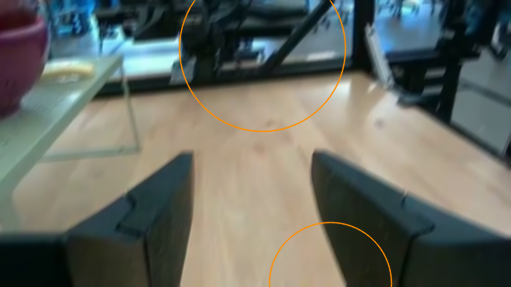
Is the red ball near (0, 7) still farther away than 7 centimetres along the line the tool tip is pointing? yep
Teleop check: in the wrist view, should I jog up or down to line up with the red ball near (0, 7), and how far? 3.8 centimetres up
